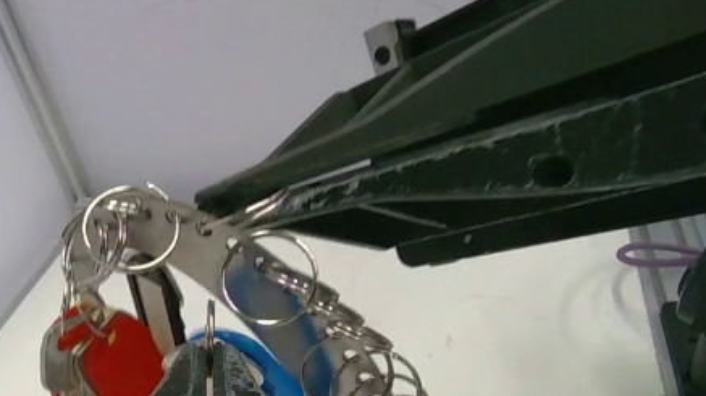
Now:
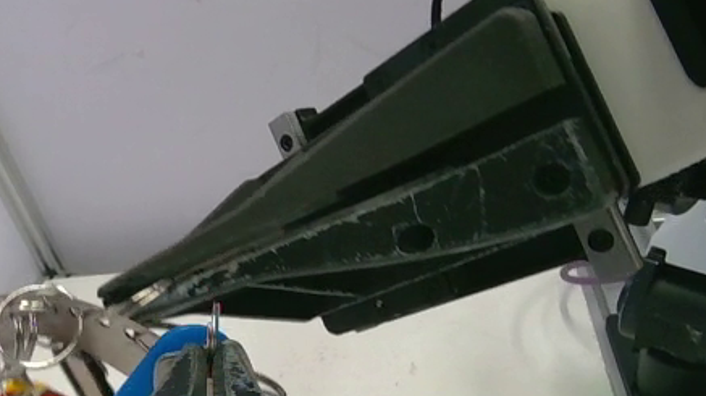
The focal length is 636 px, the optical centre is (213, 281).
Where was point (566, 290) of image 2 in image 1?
[620, 272]
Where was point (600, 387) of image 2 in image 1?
[647, 375]
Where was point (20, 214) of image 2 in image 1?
[59, 158]
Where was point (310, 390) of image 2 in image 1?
hidden
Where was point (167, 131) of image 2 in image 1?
[213, 80]
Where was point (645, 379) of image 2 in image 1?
[699, 369]
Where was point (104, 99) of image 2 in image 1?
[151, 43]
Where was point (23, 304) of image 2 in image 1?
moved
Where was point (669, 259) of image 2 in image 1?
out of view
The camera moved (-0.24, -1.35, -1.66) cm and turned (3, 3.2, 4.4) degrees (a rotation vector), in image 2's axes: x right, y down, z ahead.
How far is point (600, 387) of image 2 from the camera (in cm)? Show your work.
Match in image 1: (647, 375)
Lens distortion: small
With the camera's turn undone = (647, 375) rotated by (-3, -3.2, -4.4) degrees = (607, 374)
Disparity in y = 374 - 387 = -13 px
Pixels from centre = 374 - 281 = 93 px
Depth = (focal length * move down - pixels from centre * move ahead) / disparity = (636 * (-1.35) - 93 * (-1.66)) / (-13) = (-858.6 - (-154.38)) / (-13) = -704.22 / (-13) = 54.2 cm
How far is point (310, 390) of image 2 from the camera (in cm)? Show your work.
Match in image 1: hidden, so can't triangulate
Depth: about 63.9 cm
